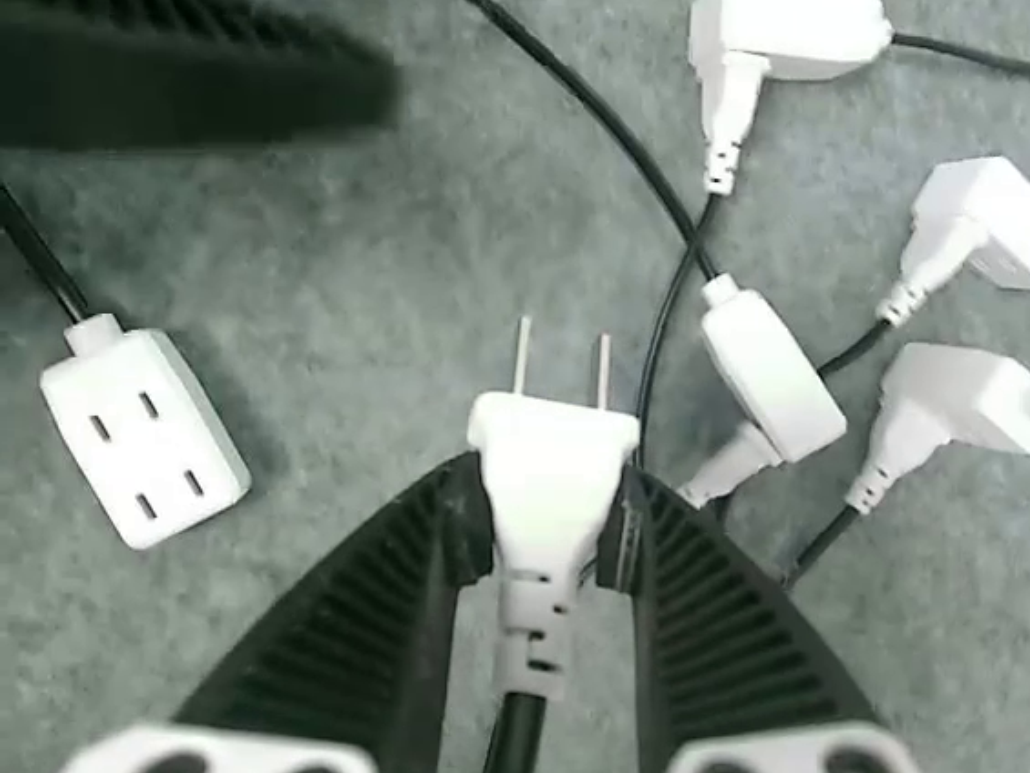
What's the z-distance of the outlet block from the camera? 0.203 meters
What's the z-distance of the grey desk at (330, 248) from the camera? 0.228 meters
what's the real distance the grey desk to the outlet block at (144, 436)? 0.067 meters
